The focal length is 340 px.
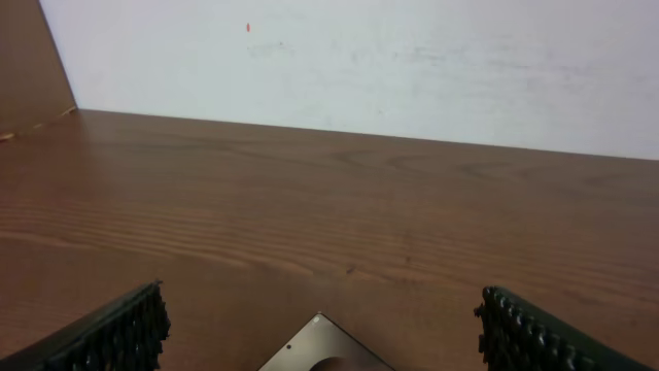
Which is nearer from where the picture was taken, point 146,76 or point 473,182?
point 473,182

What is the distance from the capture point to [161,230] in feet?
1.179

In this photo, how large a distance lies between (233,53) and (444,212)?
0.424 metres

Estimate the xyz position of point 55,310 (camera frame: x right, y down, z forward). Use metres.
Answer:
(-0.226, 0.101, 0.269)

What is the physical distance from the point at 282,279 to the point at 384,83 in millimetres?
388

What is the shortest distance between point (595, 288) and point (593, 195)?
213mm

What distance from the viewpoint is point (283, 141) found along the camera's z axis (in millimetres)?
570

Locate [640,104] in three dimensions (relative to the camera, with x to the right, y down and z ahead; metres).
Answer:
(0.515, -0.136, 0.553)

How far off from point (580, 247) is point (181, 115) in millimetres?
650

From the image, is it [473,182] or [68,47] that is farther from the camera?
[68,47]

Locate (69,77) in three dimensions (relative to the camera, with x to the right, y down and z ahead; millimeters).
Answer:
(-482, -198, 607)

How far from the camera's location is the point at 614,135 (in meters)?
0.583

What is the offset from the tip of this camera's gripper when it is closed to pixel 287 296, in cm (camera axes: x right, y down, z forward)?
(-3.8, 6.4, 20.1)

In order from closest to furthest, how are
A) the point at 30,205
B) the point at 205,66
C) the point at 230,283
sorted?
1. the point at 230,283
2. the point at 30,205
3. the point at 205,66

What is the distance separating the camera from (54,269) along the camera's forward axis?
0.305 m

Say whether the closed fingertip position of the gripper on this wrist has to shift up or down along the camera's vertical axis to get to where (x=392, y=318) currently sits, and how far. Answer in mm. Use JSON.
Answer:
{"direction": "down", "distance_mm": 79}

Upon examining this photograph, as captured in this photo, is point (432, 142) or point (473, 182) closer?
point (473, 182)

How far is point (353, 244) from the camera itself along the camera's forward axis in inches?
14.18

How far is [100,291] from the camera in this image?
288 mm

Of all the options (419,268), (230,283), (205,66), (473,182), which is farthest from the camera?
(205,66)

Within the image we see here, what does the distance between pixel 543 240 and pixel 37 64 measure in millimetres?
807

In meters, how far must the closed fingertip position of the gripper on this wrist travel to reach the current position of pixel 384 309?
0.214

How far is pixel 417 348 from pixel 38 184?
0.481 meters

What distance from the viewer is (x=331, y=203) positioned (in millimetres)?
422

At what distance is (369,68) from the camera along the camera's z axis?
556 millimetres

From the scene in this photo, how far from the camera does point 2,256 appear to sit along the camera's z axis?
31.5 centimetres

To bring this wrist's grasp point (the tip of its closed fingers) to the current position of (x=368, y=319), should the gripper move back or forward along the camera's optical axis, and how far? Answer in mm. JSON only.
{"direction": "forward", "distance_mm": 185}
